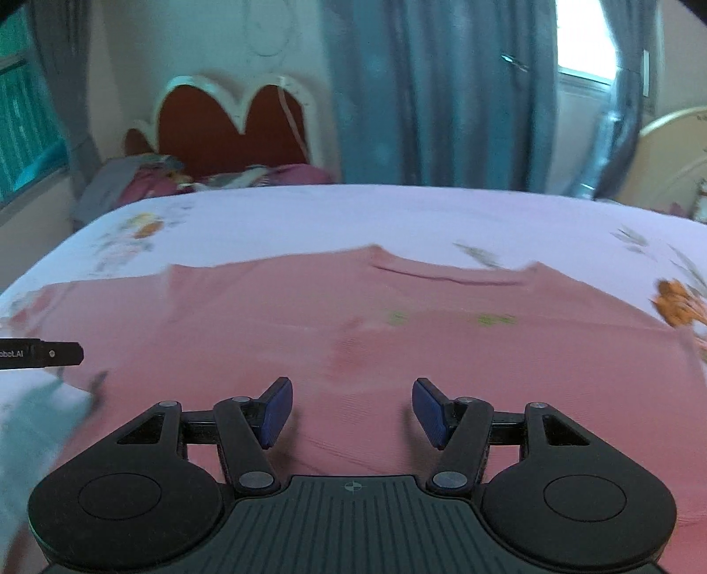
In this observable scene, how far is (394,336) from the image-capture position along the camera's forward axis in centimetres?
23.8

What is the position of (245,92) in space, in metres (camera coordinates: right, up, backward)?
(-0.476, 0.943, -1.187)

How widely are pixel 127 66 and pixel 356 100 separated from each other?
62.40 inches

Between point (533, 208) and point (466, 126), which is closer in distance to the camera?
point (533, 208)

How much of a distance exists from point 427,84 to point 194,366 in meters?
1.160

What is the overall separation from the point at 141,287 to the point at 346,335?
270mm

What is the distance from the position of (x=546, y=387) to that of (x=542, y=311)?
7.8 cm

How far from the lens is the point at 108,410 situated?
0.200m

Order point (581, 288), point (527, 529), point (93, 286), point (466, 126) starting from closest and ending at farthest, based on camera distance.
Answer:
point (527, 529) → point (581, 288) → point (93, 286) → point (466, 126)

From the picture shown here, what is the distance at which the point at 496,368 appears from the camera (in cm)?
20.3

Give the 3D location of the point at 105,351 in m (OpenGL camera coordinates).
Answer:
(-0.243, -0.046, -0.254)

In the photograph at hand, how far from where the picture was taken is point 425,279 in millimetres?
287

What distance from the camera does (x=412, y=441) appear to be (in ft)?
0.566

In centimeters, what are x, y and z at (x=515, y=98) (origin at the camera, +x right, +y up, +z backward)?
(55.2, 70.0, -85.5)

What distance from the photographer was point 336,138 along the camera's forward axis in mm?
1245

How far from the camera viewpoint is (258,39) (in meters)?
1.040

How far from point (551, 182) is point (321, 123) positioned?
3.156 feet

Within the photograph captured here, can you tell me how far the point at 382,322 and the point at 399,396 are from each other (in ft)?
0.225

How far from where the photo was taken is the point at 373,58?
0.928m

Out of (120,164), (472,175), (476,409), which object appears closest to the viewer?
(476,409)

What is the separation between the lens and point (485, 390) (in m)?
0.191

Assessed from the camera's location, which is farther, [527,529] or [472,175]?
[472,175]

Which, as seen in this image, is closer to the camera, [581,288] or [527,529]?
[527,529]
